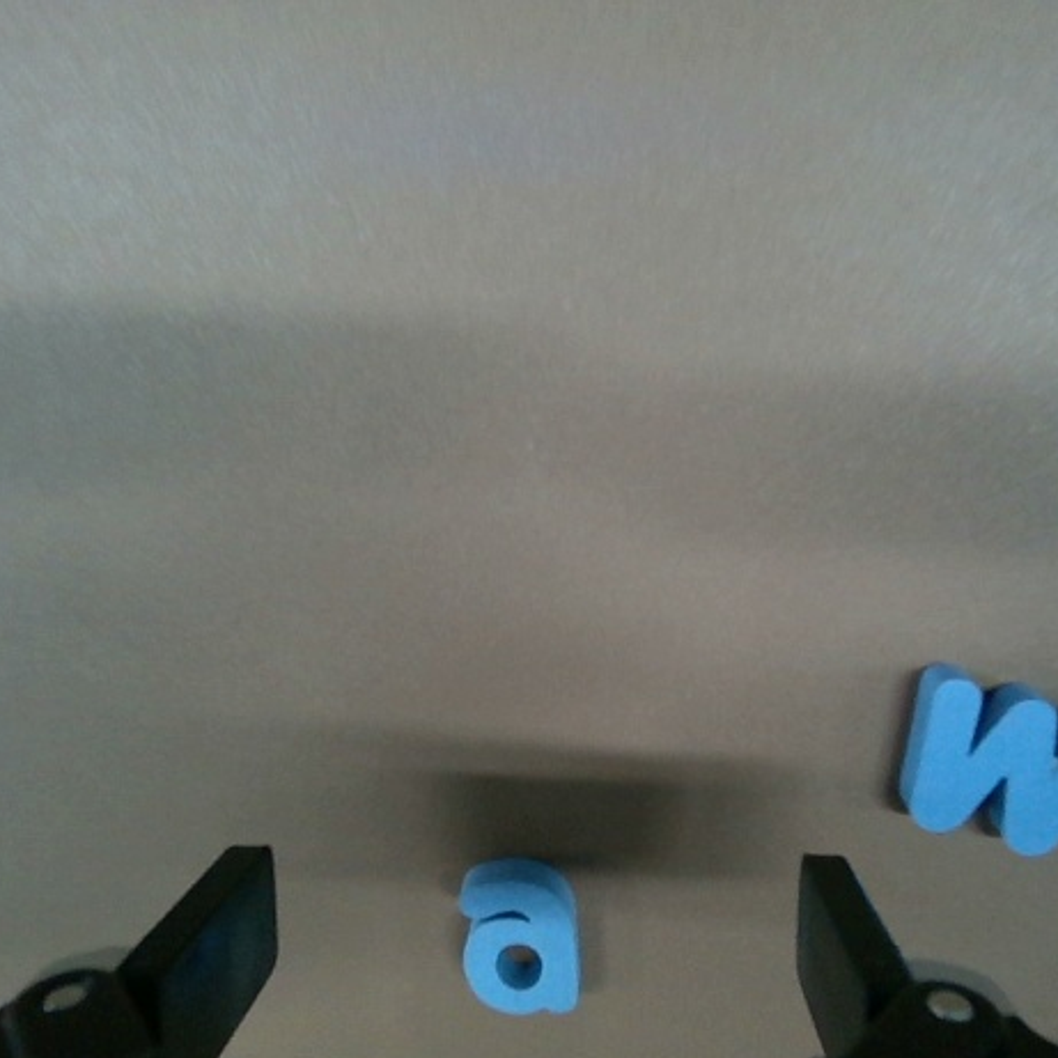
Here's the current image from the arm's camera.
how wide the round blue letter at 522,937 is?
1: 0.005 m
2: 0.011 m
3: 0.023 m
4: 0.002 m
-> 3: 0.023 m
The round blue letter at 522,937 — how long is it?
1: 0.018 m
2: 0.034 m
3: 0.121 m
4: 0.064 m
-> 2: 0.034 m
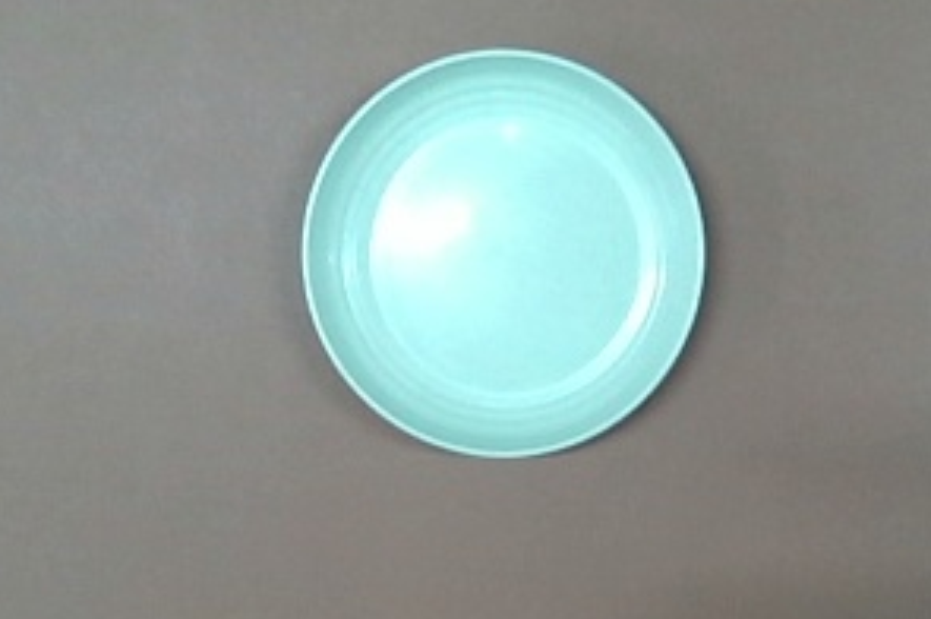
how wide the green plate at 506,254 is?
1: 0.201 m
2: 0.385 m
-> 1: 0.201 m
